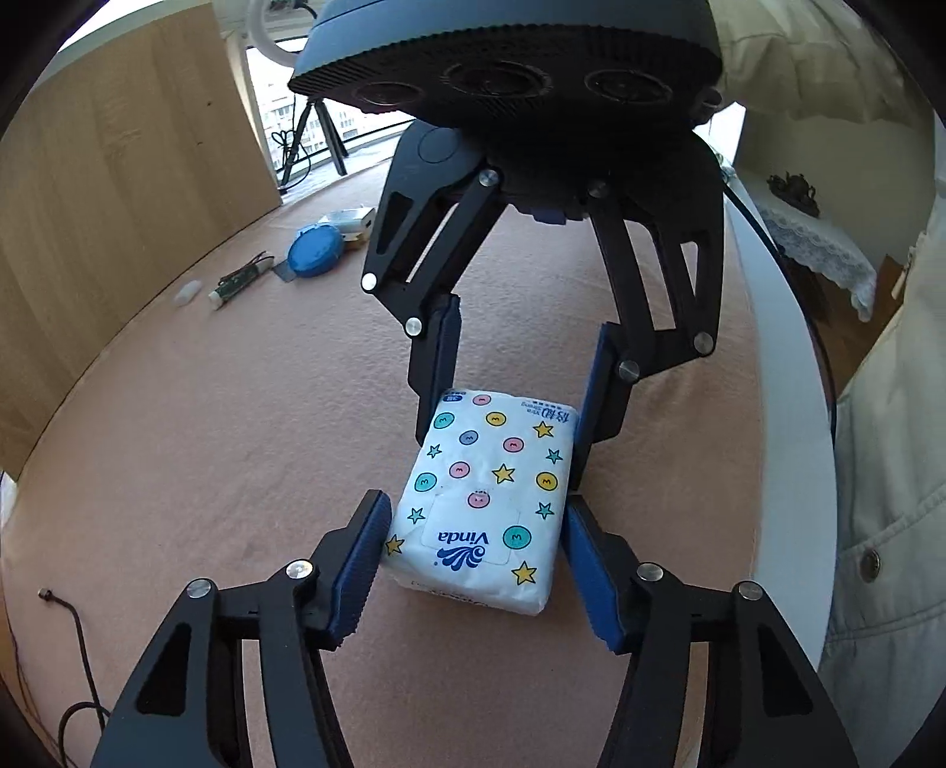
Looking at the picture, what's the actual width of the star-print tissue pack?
4.8 centimetres.
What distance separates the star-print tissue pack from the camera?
10.2 centimetres.
